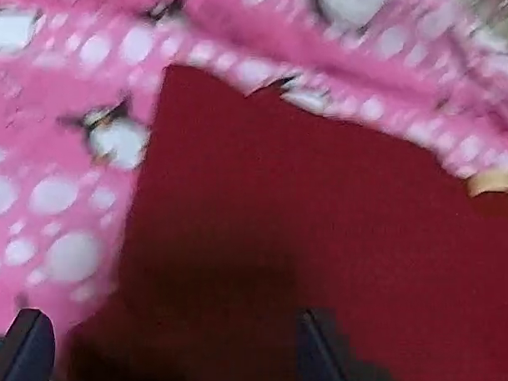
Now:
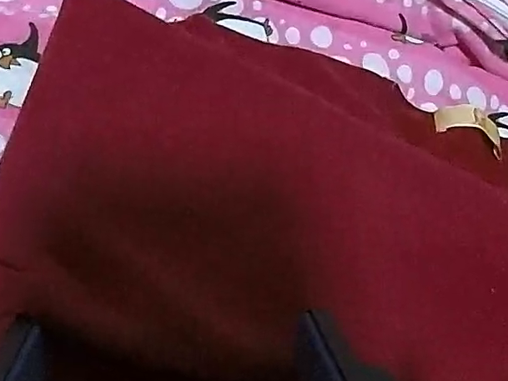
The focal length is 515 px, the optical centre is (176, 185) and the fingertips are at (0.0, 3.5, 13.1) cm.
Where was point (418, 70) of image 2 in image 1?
[456, 138]
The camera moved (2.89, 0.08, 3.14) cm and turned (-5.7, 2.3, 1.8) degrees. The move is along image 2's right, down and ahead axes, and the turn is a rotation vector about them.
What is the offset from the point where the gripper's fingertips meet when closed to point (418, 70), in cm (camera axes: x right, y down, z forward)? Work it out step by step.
Same point in image 1: (456, 138)
Lens distortion: too large to triangulate
Depth by eye ≈ 28.2 cm
Right of the camera ≈ 14.7 cm
Down from the camera ≈ -7.0 cm
Offset = (right, down, depth) - fingertips = (14.7, -7.0, 28.2) - (0.0, 3.5, 13.1) = (14.7, -10.5, 15.1) cm
If I closed now, would that point be between the fingertips? no
